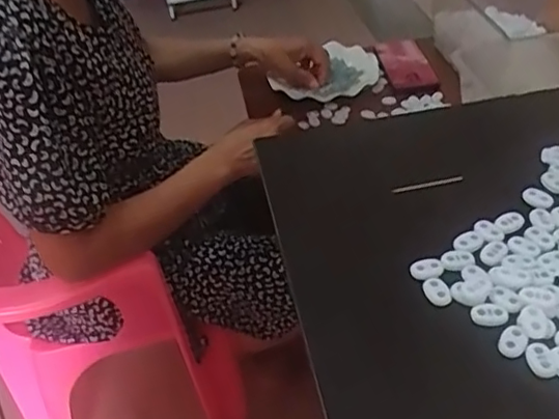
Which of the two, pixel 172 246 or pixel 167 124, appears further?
pixel 167 124

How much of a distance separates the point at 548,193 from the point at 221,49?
71.3cm

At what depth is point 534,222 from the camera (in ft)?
1.517

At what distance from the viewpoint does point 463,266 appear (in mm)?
436

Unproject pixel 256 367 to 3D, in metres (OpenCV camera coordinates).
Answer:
(-0.042, 0.291, 1.159)

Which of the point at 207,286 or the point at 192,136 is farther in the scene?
the point at 192,136

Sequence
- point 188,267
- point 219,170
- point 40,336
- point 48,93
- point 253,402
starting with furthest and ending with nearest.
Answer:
point 253,402 > point 40,336 > point 188,267 > point 219,170 > point 48,93

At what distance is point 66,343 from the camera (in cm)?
100.1

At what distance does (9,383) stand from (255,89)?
66.6cm

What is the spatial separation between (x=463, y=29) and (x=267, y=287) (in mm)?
553

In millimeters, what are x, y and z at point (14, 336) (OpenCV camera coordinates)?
(-431, 206, 1017)

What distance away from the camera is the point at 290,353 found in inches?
45.93

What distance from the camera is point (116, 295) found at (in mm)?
896

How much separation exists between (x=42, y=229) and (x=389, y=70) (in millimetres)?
645

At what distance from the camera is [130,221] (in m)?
0.804

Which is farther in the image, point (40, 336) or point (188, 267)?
point (40, 336)

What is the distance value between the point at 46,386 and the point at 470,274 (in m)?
0.869

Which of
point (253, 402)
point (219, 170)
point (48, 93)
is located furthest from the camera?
point (253, 402)

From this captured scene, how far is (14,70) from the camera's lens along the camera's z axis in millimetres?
697

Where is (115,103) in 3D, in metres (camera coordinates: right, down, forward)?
(-0.221, -0.143, 0.849)

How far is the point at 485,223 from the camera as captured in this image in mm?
462

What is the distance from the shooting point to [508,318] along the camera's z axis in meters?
0.399

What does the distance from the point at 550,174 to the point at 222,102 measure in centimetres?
78.9
